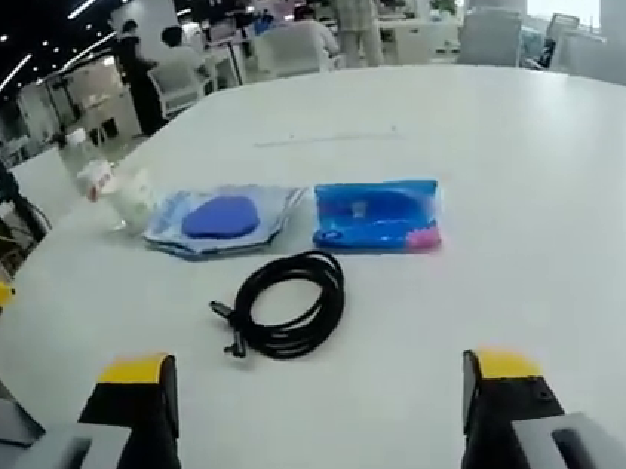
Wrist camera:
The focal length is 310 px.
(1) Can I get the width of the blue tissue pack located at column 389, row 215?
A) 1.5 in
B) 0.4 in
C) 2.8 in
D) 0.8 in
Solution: C) 2.8 in
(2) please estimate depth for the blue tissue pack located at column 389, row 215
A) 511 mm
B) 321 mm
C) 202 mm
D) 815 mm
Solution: B) 321 mm
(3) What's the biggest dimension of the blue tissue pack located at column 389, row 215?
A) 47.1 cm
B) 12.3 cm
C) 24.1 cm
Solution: B) 12.3 cm
